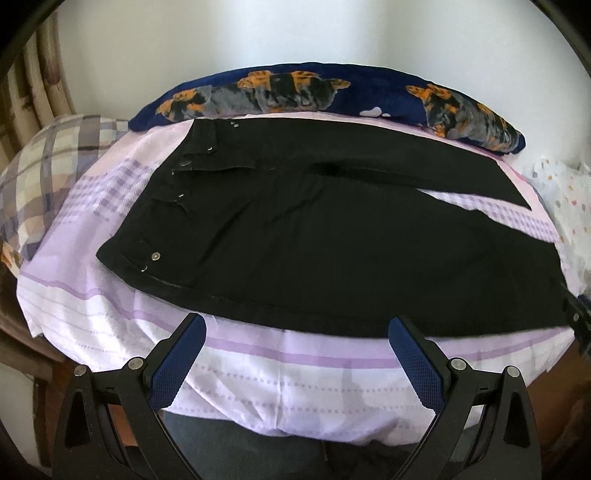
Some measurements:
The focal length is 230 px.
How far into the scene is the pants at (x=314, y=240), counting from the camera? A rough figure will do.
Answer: 259 millimeters
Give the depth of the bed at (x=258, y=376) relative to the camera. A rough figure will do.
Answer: 161 millimeters
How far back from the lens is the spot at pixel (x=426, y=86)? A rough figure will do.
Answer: 354 millimeters
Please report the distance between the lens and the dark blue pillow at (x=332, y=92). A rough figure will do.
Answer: 391 millimeters
